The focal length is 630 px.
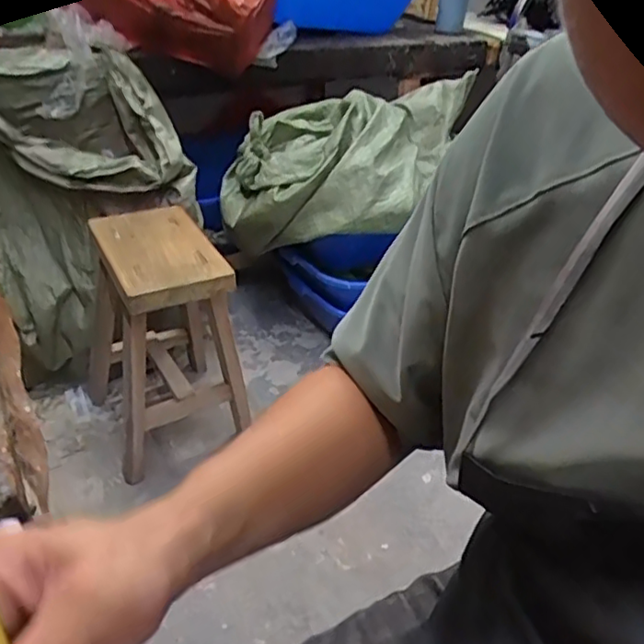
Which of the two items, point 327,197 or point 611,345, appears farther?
point 327,197

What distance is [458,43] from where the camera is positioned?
1.860m

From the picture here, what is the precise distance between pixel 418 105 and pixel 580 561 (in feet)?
4.875

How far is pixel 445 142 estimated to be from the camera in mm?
1628

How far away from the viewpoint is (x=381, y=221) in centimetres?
134.5

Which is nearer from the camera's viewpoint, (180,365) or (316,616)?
(316,616)

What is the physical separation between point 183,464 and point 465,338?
3.728 ft

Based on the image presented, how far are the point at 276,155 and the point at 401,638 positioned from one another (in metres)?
1.131

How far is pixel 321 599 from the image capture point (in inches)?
42.92

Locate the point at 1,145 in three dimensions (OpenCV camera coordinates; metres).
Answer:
(-0.657, -0.361, 1.294)

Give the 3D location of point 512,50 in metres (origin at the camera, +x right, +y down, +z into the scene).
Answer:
(0.561, -0.799, 1.858)

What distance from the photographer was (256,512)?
1.091 ft

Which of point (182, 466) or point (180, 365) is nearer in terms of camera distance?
point (182, 466)

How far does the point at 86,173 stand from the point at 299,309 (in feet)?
2.321

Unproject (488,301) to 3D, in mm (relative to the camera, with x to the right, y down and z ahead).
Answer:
(82, -10, 309)

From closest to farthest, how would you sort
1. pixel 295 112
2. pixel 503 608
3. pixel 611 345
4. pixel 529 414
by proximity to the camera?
1. pixel 611 345
2. pixel 529 414
3. pixel 503 608
4. pixel 295 112

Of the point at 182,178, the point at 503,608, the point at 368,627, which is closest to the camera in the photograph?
the point at 503,608

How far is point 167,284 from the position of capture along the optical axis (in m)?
1.072

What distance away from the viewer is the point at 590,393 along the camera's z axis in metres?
0.269

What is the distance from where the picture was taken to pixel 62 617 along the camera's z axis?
0.218m

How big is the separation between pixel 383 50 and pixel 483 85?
33.1 centimetres

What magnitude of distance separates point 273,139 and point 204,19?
286 millimetres

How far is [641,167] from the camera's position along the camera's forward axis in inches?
9.50
